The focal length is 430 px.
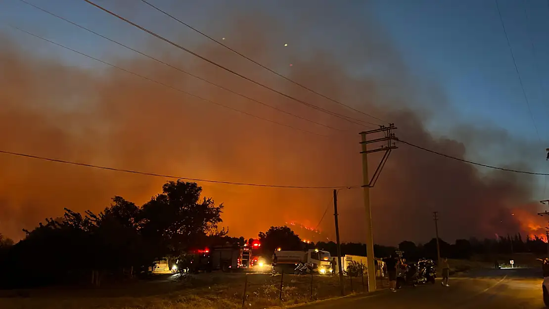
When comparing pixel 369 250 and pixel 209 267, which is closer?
pixel 369 250

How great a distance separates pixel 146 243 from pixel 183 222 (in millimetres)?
22141

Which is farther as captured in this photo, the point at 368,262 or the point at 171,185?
the point at 171,185

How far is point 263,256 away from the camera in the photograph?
61.7 metres

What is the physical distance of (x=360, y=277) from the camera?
140 feet

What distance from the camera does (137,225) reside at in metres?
60.9

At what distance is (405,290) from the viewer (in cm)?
2636

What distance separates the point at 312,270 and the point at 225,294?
80.6 ft

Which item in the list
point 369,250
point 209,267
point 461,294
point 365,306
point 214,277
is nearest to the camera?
point 365,306

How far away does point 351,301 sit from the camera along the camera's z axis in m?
20.3

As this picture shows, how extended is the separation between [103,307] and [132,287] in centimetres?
1442

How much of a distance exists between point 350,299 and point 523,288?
48.0 feet

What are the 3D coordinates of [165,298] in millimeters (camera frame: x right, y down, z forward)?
(-5347, 7089, 20969)

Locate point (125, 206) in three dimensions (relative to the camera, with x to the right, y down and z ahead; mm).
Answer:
(-21240, 7422, 60844)

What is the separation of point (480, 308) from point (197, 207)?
56698 mm

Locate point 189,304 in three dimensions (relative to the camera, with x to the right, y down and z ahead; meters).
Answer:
(-3.74, 6.57, 18.66)

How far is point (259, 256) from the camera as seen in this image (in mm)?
56125

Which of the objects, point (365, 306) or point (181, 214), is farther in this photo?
point (181, 214)

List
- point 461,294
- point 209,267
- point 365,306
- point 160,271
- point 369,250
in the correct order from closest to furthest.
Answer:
point 365,306 → point 461,294 → point 369,250 → point 209,267 → point 160,271

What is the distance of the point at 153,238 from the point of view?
5900 centimetres

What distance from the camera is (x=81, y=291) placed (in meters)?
28.8

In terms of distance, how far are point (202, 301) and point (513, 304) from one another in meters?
13.8

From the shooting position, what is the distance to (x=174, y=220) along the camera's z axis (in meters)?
65.0
